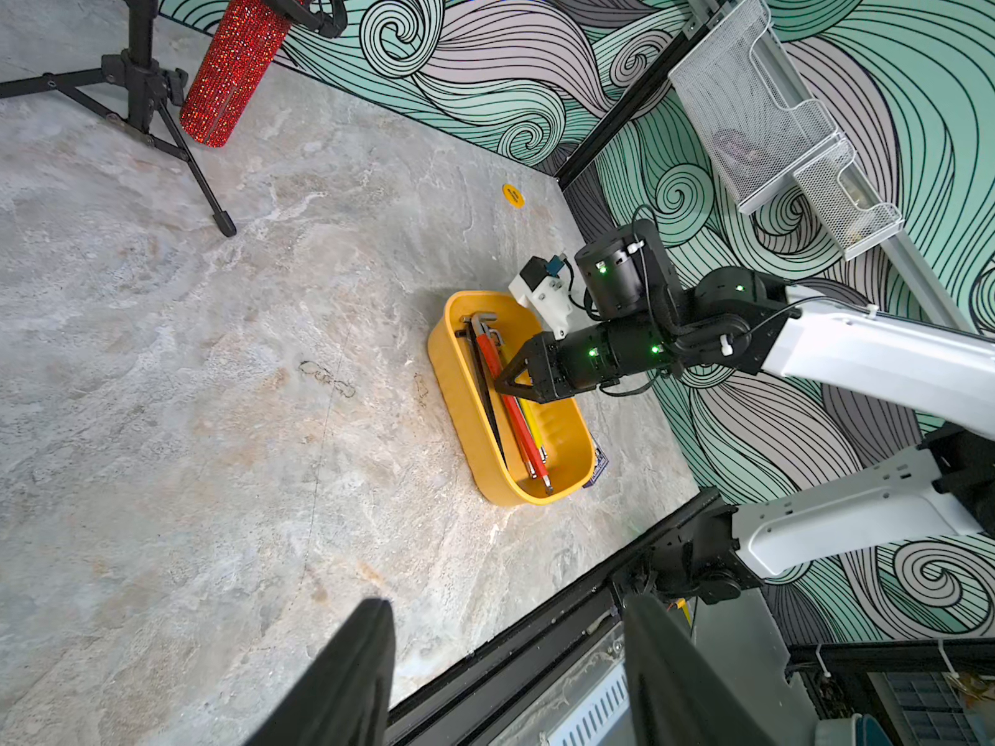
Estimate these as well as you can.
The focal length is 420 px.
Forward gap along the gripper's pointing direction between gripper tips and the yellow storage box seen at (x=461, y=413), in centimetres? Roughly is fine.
About 34 cm.
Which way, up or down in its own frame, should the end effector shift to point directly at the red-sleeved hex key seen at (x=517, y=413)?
Down.
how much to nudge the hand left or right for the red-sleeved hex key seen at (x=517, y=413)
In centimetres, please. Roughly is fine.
1 cm right.
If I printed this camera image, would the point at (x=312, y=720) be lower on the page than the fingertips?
Yes.
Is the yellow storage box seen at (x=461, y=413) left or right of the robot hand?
Left.
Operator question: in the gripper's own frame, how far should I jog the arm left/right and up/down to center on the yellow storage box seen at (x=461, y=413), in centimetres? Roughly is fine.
5 cm left, then 16 cm down.
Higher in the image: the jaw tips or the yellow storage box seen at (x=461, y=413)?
The yellow storage box seen at (x=461, y=413).
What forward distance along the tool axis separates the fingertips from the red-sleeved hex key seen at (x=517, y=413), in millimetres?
About 396 mm.
